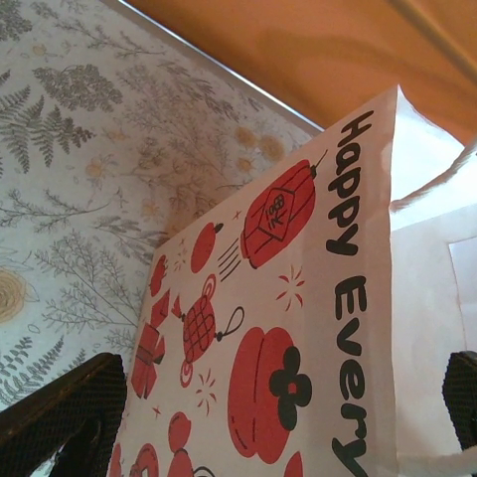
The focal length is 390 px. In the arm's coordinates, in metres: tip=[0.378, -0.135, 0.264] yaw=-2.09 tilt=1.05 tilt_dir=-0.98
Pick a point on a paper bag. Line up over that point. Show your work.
Paper bag: pixel (270, 358)
Spot straight below the gripper: (70, 397)
Error right in the picture ≈ 0.038 m
Error up in the picture ≈ 0.012 m
Picture right, in the arm's axes = (cos(yaw), sin(yaw)) = (cos(-2.09), sin(-2.09)) = (-0.496, -0.868)
Picture up, in the arm's axes = (-sin(yaw), cos(yaw)) = (0.868, -0.496)
Move = error right * picture right + error up * picture up = 0.038 * (-0.496, -0.868) + 0.012 * (0.868, -0.496) = (-0.008, -0.039) m
Target = tip + move = (0.378, -0.135) + (-0.008, -0.039) = (0.370, -0.174) m
Distance to move = sqrt((-0.008)^2 + (-0.039)^2) = 0.040 m
Lined up before moving (within 0.02 m)? 0.040 >= 0.02, so no
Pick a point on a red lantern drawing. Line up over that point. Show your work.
Red lantern drawing: pixel (200, 322)
Spot straight below the gripper: (70, 397)
Error right in the picture ≈ 0.037 m
Error up in the picture ≈ 0.038 m
Picture right, in the arm's axes = (cos(yaw), sin(yaw)) = (cos(-2.09), sin(-2.09)) = (-0.496, -0.868)
Picture up, in the arm's axes = (-sin(yaw), cos(yaw)) = (0.868, -0.496)
Move = error right * picture right + error up * picture up = 0.037 * (-0.496, -0.868) + 0.038 * (0.868, -0.496) = (0.015, -0.051) m
Target = tip + move = (0.378, -0.135) + (0.015, -0.051) = (0.393, -0.186) m
Distance to move = sqrt(0.015^2 + (-0.051)^2) = 0.053 m
Lined up before moving (within 0.02 m)? 0.053 >= 0.02, so no
